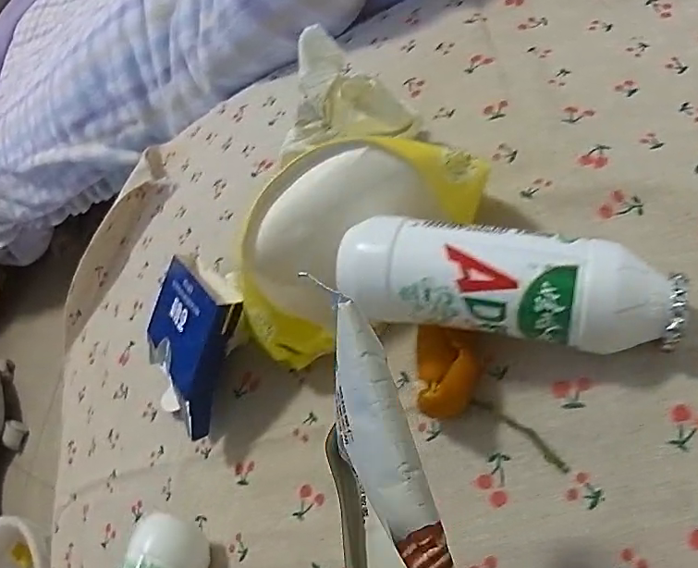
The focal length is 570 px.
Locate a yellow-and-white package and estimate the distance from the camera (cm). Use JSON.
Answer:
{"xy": [324, 216], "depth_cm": 21.2}

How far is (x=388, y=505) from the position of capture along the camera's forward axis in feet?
0.290

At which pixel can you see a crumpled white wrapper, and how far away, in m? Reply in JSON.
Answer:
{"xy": [391, 469], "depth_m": 0.090}

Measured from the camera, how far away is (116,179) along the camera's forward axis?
742 mm

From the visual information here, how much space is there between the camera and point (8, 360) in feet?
4.419

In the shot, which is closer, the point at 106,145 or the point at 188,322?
the point at 188,322

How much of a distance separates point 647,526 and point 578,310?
0.233ft

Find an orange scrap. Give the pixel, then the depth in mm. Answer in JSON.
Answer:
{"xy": [445, 381], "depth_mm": 192}

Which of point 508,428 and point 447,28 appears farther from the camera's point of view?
point 447,28

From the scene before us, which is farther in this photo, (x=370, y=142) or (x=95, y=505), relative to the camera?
(x=95, y=505)

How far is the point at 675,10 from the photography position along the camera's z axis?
25.5 cm

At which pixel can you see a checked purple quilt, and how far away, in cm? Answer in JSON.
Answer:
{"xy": [178, 34], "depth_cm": 48.4}

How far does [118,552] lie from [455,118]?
29.7cm

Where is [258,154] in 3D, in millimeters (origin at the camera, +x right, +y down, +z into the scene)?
(-62, -91, 385)

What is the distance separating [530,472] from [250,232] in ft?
0.443

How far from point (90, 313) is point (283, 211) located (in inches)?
12.17

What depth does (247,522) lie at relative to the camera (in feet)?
0.768

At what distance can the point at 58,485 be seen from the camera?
0.368 meters

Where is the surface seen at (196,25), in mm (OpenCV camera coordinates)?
(-135, -238, 460)

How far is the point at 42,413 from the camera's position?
111.6 centimetres

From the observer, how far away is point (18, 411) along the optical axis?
1208 mm
